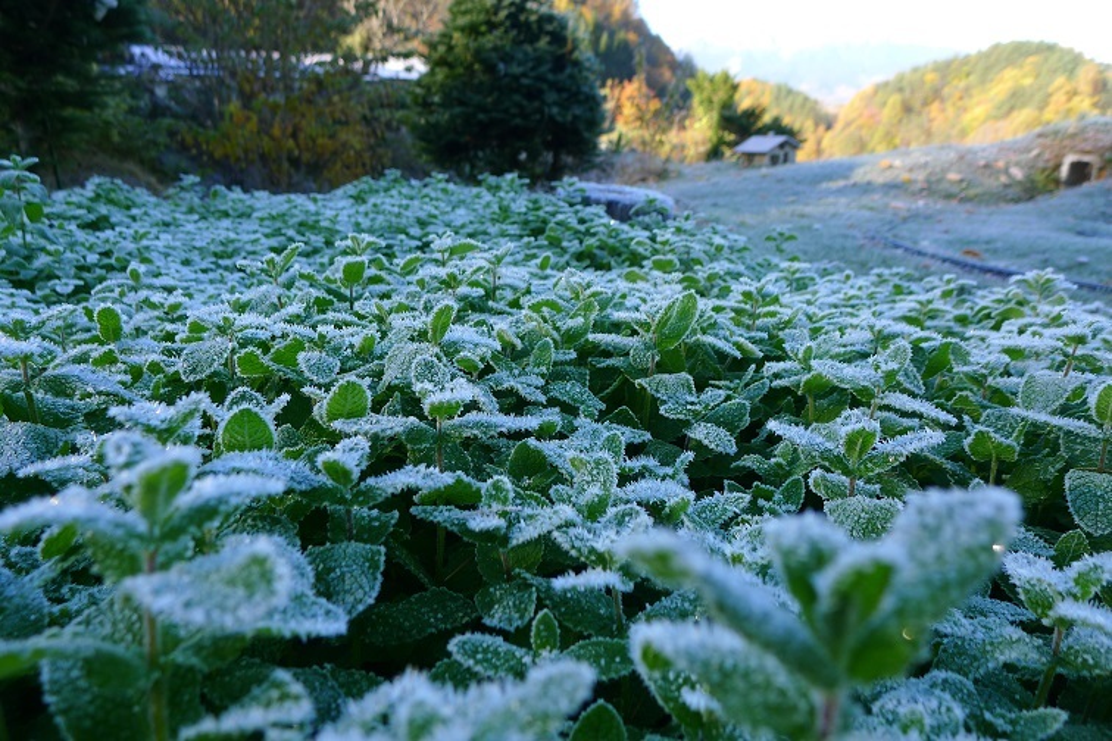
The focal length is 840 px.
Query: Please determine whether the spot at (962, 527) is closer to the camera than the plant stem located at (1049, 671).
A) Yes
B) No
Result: A) Yes
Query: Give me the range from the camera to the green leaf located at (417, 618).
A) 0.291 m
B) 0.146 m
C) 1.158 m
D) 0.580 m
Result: A) 0.291 m
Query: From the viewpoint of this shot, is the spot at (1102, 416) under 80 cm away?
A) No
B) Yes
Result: B) Yes
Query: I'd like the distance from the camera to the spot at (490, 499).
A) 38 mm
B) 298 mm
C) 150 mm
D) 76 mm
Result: B) 298 mm
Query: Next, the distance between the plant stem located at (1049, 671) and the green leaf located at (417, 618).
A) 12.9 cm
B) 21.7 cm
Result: B) 21.7 cm
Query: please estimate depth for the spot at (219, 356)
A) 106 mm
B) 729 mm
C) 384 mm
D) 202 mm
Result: C) 384 mm
